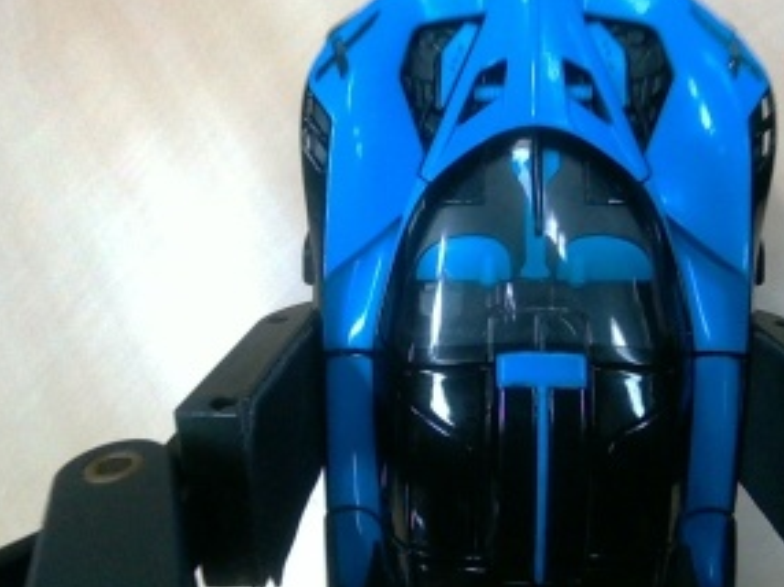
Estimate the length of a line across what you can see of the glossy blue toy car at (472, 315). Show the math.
True size ≈ 5.4 cm
Endpoints: (324, 315), (746, 315)
Size in the image = 746 - 324 = 422 px
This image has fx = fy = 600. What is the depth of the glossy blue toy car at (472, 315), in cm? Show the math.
Depth = focal length * true size / size in the image = 600 * 5.4 / 422 = 7.7 cm
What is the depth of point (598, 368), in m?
0.073
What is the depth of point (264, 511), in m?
0.065
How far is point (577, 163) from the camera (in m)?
0.077
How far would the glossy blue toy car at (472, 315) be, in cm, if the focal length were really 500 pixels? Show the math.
Depth = focal length * true size / size in the image = 500 * 5.4 / 422 = 6.4 cm
